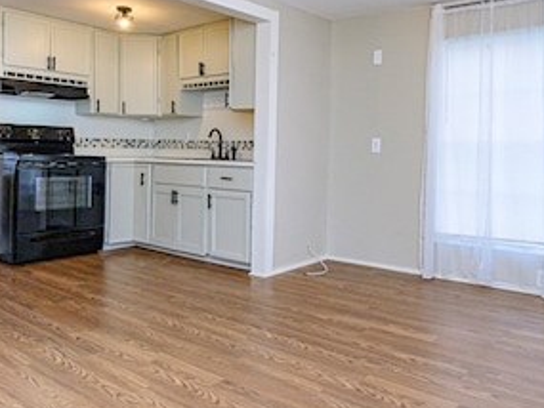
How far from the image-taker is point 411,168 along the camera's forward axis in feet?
13.4

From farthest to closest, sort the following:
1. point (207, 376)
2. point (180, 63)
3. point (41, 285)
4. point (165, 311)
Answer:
point (180, 63) > point (41, 285) > point (165, 311) > point (207, 376)

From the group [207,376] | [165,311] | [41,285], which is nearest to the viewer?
[207,376]

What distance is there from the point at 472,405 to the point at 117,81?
455 cm

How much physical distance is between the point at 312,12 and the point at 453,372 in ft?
10.3

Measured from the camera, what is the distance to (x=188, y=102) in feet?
16.9

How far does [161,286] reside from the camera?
3.83 m

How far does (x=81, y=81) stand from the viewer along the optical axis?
5.00 metres

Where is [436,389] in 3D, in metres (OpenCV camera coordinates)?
(0.72, 0.80, 2.18)

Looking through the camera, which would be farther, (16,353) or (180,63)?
(180,63)

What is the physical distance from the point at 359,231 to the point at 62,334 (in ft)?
8.31

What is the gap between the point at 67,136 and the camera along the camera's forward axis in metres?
5.23

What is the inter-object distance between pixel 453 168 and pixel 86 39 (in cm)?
375

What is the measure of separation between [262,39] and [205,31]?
3.38 feet

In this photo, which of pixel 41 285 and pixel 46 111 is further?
pixel 46 111

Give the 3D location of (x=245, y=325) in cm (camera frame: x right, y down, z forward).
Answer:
(-14, 69, 301)

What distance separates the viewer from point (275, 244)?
4.15m

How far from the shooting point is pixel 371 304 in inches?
133

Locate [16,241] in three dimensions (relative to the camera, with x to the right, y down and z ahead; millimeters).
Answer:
(-2120, 281, 4451)

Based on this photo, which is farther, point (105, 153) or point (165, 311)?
point (105, 153)

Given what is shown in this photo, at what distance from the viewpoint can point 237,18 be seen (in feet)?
13.0

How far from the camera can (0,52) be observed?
4453 mm

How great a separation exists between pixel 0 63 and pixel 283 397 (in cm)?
390
